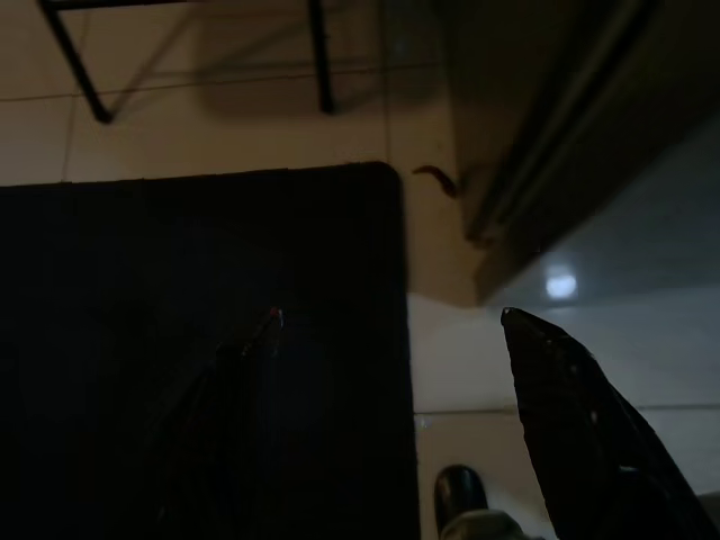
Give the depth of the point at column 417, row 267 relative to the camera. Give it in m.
0.701
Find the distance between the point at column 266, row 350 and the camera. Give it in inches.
3.7
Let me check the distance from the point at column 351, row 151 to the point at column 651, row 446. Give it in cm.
76.3
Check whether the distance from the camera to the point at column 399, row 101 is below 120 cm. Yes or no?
yes
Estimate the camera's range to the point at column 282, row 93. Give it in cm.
82.8
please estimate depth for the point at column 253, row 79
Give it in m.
0.835
